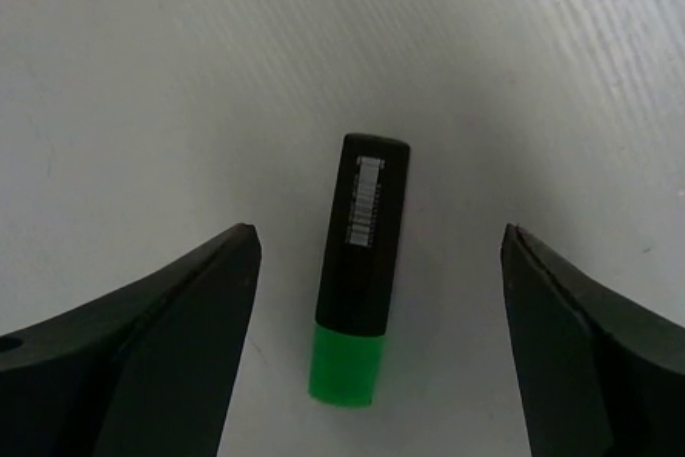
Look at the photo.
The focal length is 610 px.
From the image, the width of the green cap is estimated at 2.5 centimetres.
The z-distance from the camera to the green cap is 22.6 centimetres.
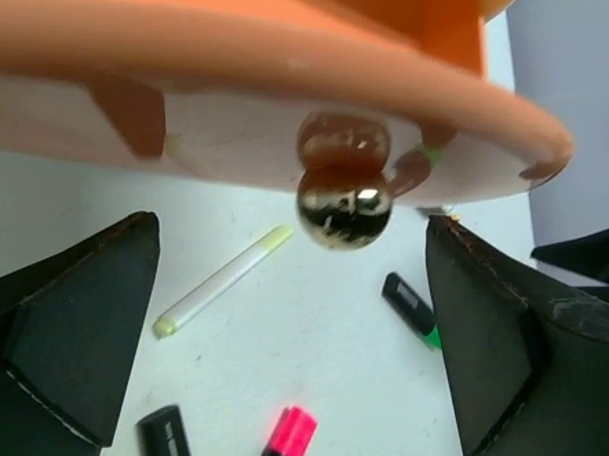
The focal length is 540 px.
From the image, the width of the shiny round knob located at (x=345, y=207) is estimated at 2.1 centimetres.
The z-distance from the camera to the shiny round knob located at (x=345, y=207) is 12.1 centimetres.
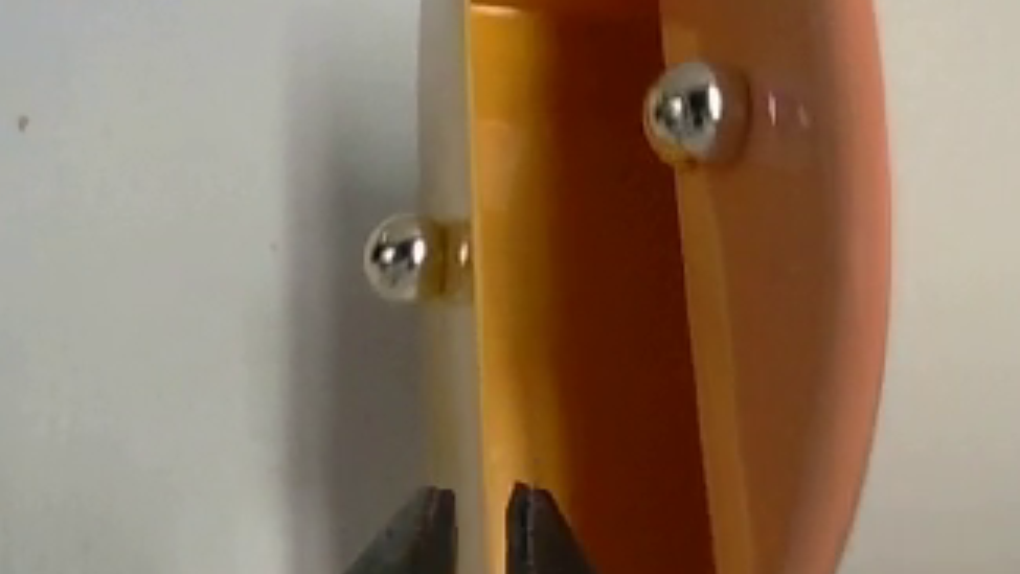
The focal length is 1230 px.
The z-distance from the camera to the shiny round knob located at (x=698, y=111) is 24.8 centimetres.
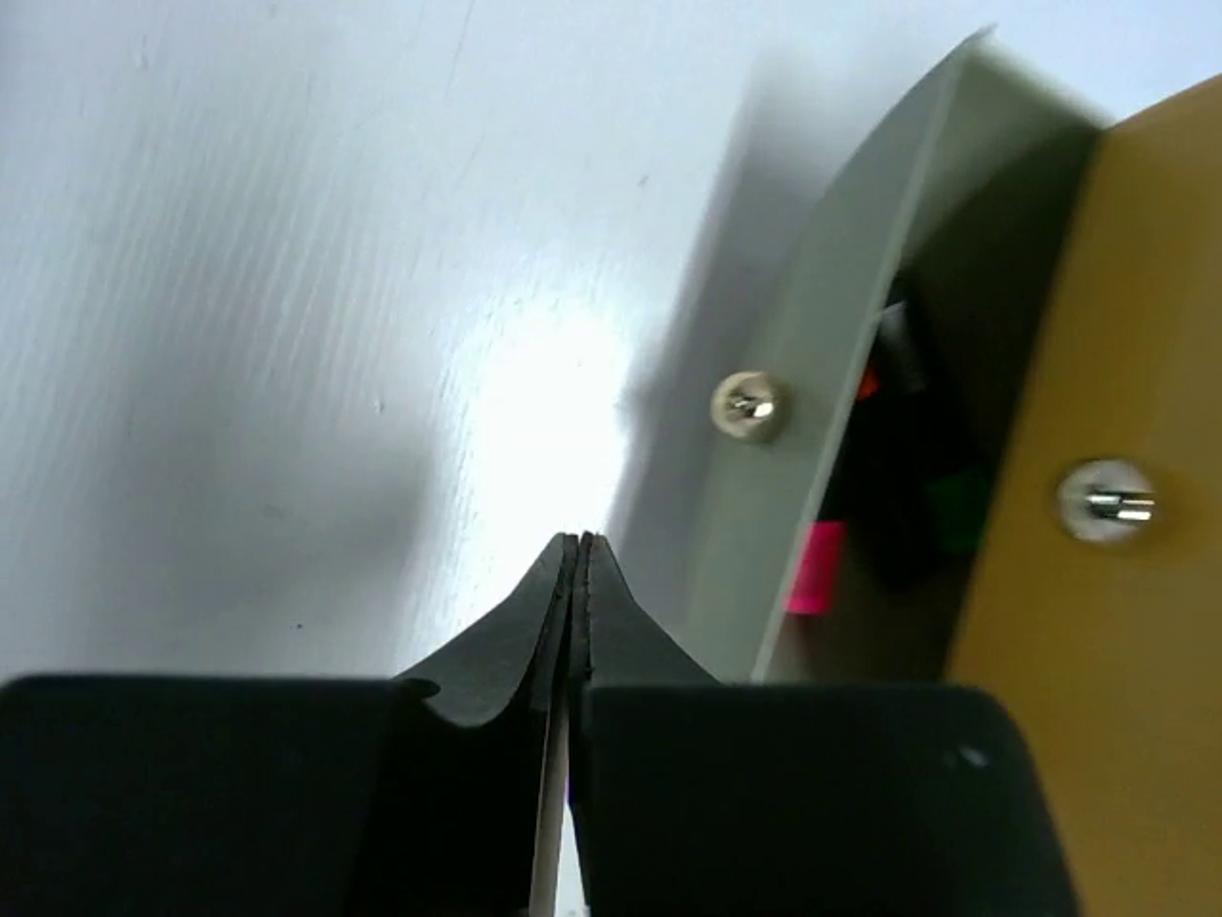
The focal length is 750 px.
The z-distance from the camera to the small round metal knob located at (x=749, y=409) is 22.2 centimetres.
